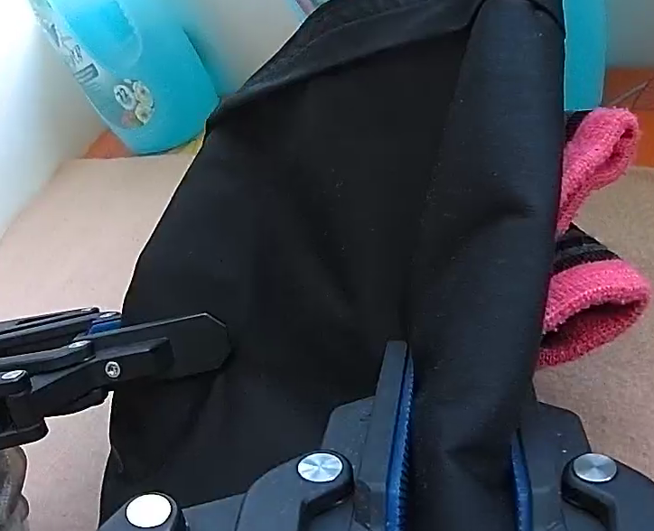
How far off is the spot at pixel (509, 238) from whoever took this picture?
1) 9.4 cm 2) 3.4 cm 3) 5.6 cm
1) 9.4 cm
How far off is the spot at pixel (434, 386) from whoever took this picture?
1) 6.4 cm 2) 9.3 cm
2) 9.3 cm
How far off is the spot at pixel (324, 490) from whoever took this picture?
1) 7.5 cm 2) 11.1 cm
1) 7.5 cm
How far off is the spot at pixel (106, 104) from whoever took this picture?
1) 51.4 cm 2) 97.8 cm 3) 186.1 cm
1) 51.4 cm
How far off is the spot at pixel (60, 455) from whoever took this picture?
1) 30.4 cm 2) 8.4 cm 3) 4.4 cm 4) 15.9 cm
1) 30.4 cm
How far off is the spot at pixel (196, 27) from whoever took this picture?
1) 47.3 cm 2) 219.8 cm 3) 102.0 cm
1) 47.3 cm
